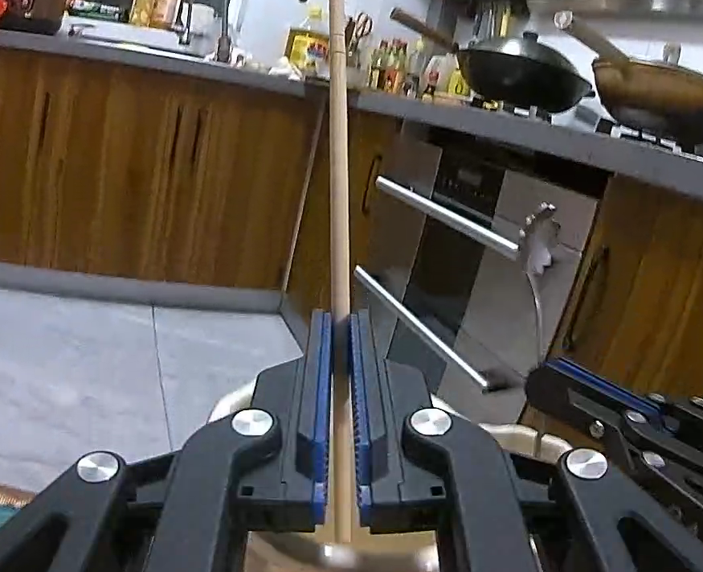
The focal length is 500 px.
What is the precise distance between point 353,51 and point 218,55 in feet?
1.724

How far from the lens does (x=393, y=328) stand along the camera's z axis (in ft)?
3.452

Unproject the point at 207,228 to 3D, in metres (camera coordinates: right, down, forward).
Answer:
(-0.451, -0.175, 1.501)

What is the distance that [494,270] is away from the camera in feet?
2.601

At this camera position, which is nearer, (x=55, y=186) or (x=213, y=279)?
(x=55, y=186)

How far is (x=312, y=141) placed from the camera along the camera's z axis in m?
1.521

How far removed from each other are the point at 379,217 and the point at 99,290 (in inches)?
36.74

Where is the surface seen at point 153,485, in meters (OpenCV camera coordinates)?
(-0.031, 0.033, 0.071)

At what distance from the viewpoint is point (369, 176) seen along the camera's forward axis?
3.922ft

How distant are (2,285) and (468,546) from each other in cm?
166.9

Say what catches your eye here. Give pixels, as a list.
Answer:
- wooden chopstick (339, 163)

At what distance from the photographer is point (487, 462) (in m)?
0.072

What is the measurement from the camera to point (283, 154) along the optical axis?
4.933ft

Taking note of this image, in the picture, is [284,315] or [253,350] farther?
[284,315]

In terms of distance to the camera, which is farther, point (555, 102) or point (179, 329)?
point (179, 329)

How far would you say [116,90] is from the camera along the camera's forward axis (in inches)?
47.80

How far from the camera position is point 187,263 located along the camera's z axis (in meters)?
1.525

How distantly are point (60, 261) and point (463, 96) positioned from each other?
1.404m
